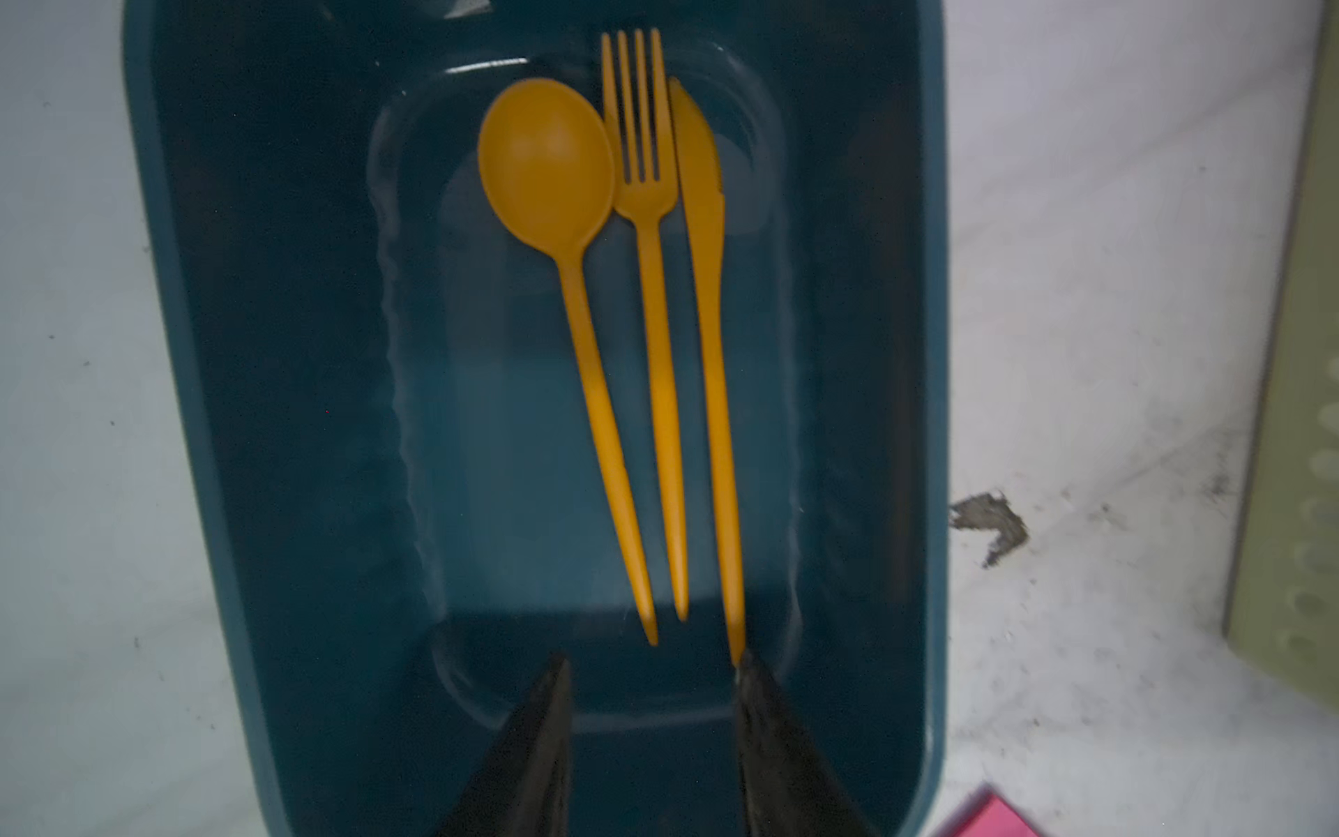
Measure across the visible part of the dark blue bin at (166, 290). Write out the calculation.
True size ≈ 16.4 cm
Opposite edges: (183, 418), (946, 415)
Size in the image = √((946 − 183)² + (418 − 415)²) = 763 px
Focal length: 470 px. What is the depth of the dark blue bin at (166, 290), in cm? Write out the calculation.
Depth = focal length × true size / size in the image = 470 × 16.4 / 763 = 10.1 cm
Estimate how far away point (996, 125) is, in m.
0.160
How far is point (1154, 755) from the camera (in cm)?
18.9
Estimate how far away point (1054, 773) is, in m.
0.189
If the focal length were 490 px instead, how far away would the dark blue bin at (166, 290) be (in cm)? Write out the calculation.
Depth = focal length × true size / size in the image = 490 × 16.4 / 763 = 10.5 cm
